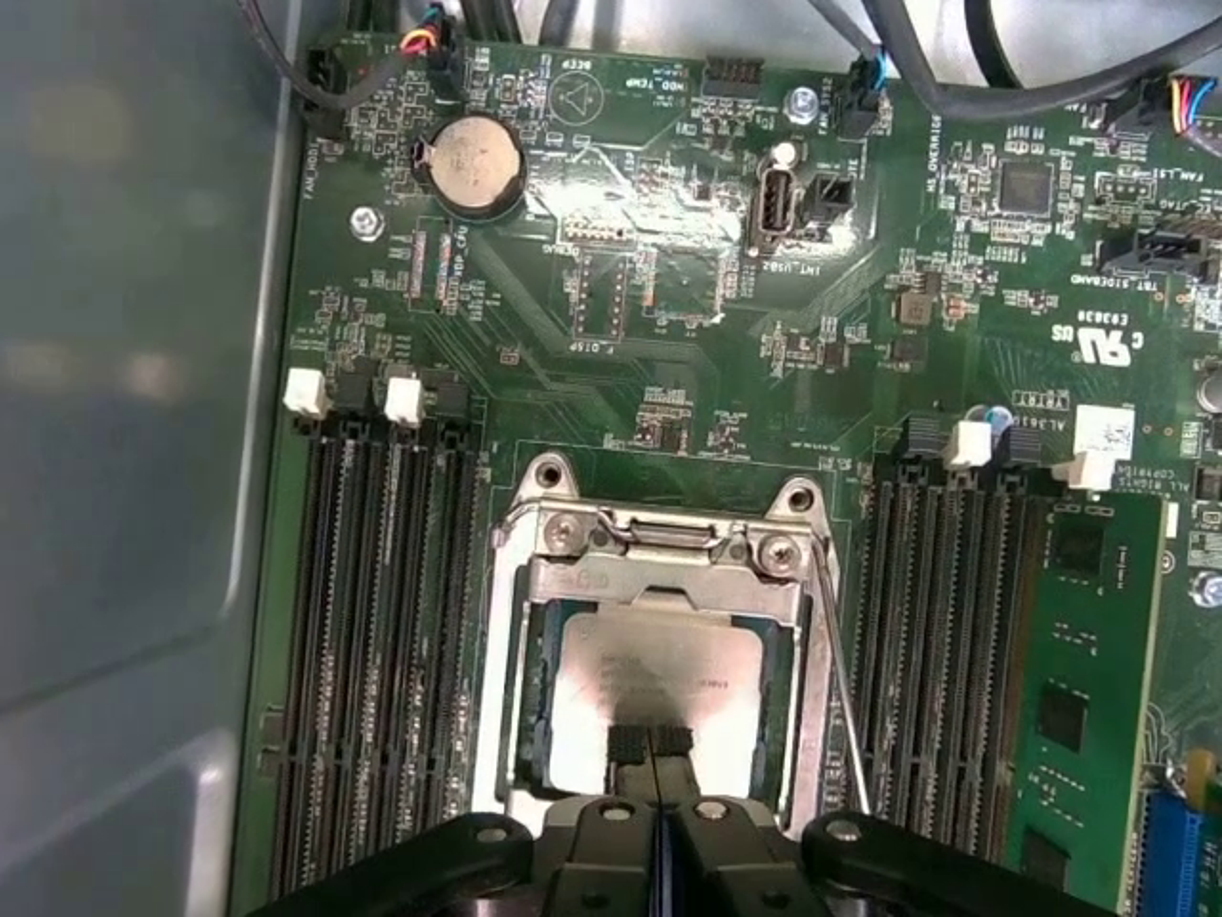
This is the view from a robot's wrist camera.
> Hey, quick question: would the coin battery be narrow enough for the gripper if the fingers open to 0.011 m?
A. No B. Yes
A. No
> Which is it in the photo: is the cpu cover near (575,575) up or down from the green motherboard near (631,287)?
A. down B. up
A. down
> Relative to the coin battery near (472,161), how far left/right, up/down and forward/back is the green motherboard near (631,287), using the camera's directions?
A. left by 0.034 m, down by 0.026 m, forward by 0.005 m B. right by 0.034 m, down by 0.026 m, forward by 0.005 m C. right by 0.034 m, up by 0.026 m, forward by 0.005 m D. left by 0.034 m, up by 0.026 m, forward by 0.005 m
B. right by 0.034 m, down by 0.026 m, forward by 0.005 m
